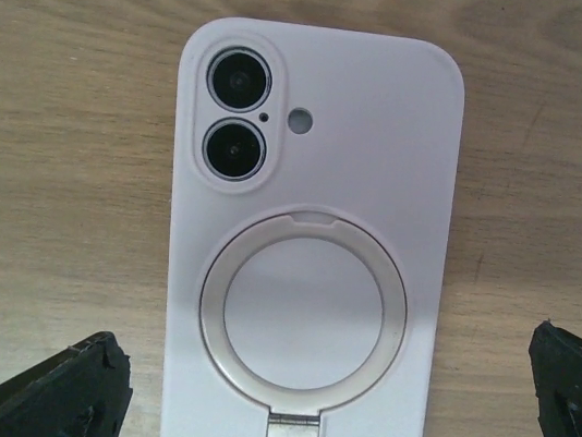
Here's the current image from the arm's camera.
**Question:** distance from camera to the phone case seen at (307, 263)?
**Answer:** roughly 0.115 meters

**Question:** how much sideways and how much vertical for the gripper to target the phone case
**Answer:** left: 0.006 meters, up: 0.007 meters

